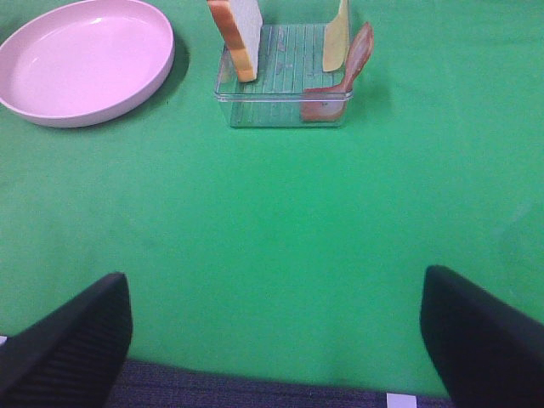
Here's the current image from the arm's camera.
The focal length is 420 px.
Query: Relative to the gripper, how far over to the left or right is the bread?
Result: Left: 0.025 metres
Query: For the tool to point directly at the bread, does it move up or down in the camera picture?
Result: Up
